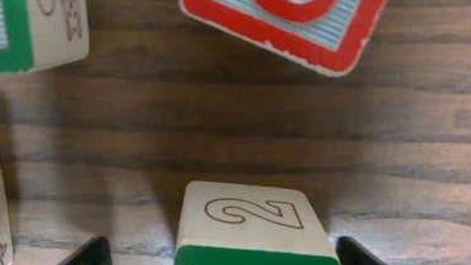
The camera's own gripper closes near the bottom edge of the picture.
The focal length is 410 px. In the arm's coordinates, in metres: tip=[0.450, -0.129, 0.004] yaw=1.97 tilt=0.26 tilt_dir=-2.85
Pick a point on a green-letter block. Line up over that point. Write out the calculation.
Green-letter block: at (257, 264)
Going straight down, the gripper lands at: (213, 260)
Error right in the picture ≈ 0.007 m
Error up in the picture ≈ 0.012 m
Picture right, in the arm's axes = (cos(yaw), sin(yaw)) = (cos(1.97), sin(1.97)) = (-0.389, 0.921)
Picture up, in the arm's axes = (-sin(yaw), cos(yaw)) = (-0.921, -0.389)
Move = error right * picture right + error up * picture up = 0.007 * (-0.389, 0.921) + 0.012 * (-0.921, -0.389) = (-0.014, 0.002) m
Target = tip + move = (0.450, -0.129) + (-0.014, 0.002) = (0.436, -0.127) m
Distance to move = sqrt((-0.014)^2 + 0.002^2) = 0.014 m
Lined up to begin with (within 0.02 m)? 0.014 < 0.02, so yes
